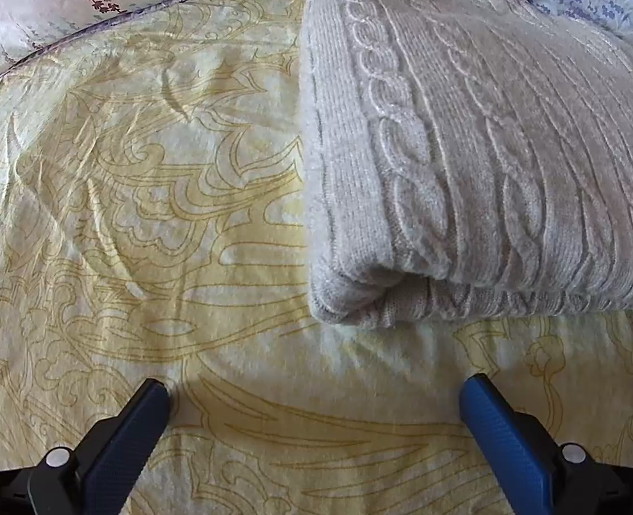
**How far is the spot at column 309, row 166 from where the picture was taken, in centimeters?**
10.3 cm.

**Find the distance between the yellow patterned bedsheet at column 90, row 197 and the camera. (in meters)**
0.138 m.

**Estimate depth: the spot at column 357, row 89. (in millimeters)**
94 mm.

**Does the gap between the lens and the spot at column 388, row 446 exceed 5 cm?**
Yes.

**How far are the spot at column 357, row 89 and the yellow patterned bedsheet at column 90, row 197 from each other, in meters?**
0.127 m.

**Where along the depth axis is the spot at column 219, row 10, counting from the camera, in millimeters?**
201 mm.

